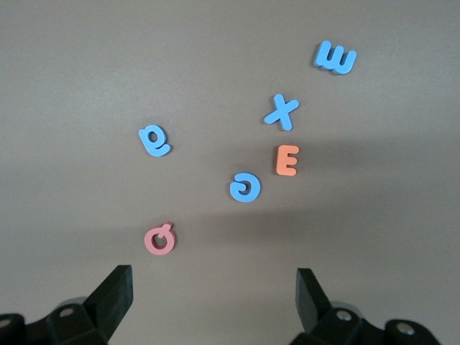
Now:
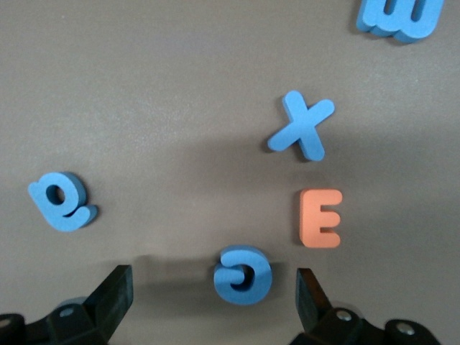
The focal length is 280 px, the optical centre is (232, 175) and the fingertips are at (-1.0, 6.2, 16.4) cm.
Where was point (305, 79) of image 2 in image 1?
[285, 88]
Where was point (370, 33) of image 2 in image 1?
[320, 68]
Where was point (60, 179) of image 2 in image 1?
[156, 128]
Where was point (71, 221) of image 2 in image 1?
[159, 151]
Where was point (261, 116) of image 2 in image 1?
[262, 105]
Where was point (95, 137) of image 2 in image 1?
[174, 108]
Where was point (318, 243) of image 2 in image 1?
[285, 172]
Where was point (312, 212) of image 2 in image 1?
[283, 157]
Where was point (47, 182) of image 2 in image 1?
[148, 130]
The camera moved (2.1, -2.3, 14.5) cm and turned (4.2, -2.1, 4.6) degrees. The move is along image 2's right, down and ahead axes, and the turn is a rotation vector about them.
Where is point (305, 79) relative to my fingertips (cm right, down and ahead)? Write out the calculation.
In image 1: (285, 88)
Lens distortion: small
Corrected for the turn = (285, 88) rotated by (-4.2, 2.1, -4.6) degrees = (288, 105)
Disparity in y = 105 - 79 = 26 px
Pixels from centre = 105 - 175 = -70 px
Depth = (focal length * move down - pixels from centre * move ahead) / disparity = (280 * (-2.3) - (-70) * 14.5) / 26 = (-644 - (-1015)) / 26 = 371 / 26 = 14.3 cm
Right of the camera = (x - centre x) * depth / focal length = (305 - 232) * 14.3 / 280 = 3.7 cm
Down from the camera = (y - centre y) * depth / focal length = (79 - 175) * 14.3 / 280 = -4.9 cm
From the fingertips = (right, down, depth) - fingertips = (3.7, -4.9, 14.3) - (-1.0, 6.2, 16.4) = (4.7, -11.1, -2.1) cm
Between the fingers? no
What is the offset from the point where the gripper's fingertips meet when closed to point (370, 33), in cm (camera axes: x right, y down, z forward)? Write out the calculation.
In image 1: (320, 68)
Lens distortion: small
Corrected for the turn = (320, 68) rotated by (-4.2, 2.1, -4.6) degrees = (321, 83)
Disparity in y = 83 - 33 = 50 px
Pixels from centre = 83 - 175 = -92 px
Depth = (focal length * move down - pixels from centre * move ahead) / disparity = (280 * (-2.3) - (-92) * 14.5) / 50 = (-644 - (-1334)) / 50 = 690 / 50 = 13.8 cm
Right of the camera ≈ 7.0 cm
Down from the camera ≈ -7.2 cm
From the fingertips = (right, down, depth) - fingertips = (7.0, -7.2, 13.8) - (-1.0, 6.2, 16.4) = (8.0, -13.4, -2.6) cm
Between the fingers? no
